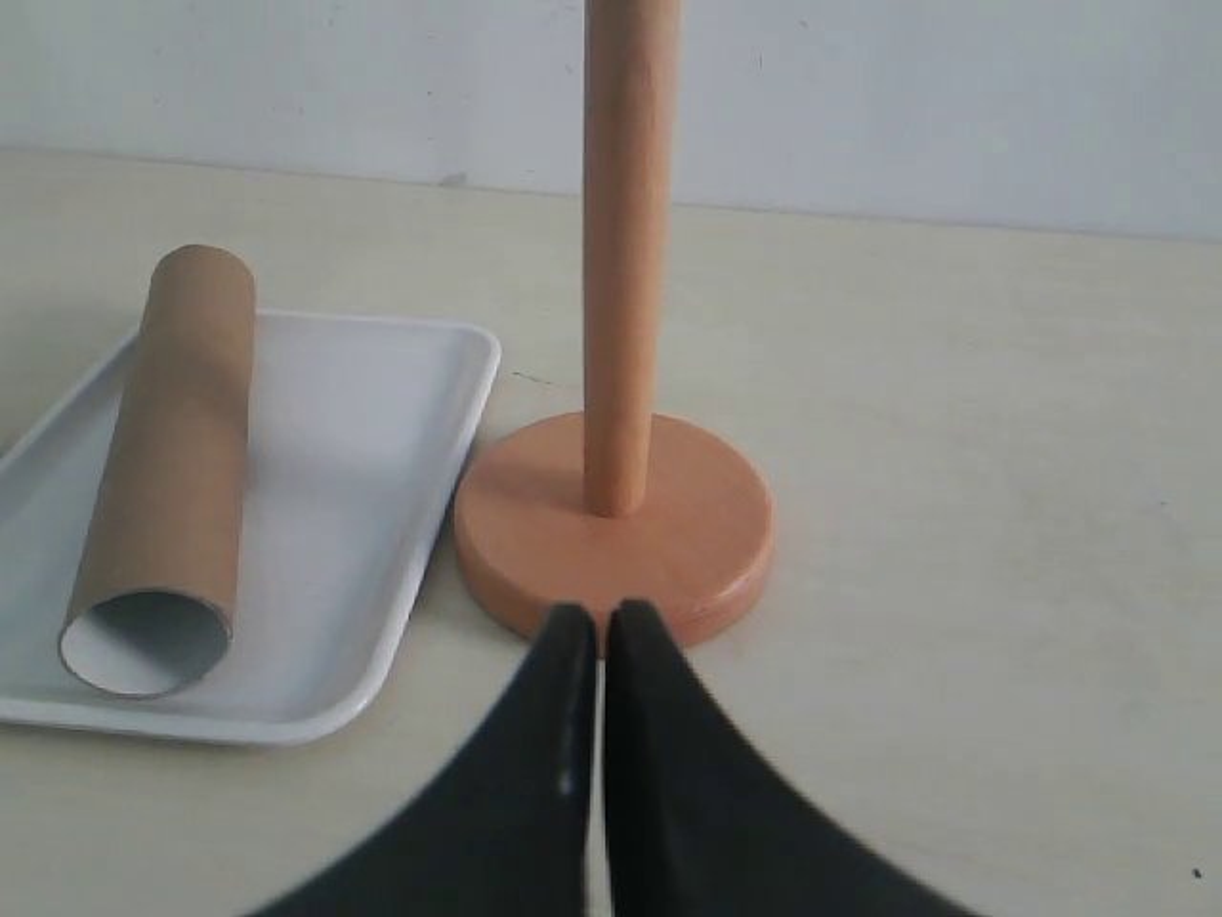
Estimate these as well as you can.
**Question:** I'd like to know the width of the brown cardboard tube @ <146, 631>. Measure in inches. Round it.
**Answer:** 2 inches

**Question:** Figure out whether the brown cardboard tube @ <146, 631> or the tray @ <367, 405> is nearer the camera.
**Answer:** the brown cardboard tube

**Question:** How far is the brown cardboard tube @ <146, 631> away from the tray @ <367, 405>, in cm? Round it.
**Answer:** 16 centimetres

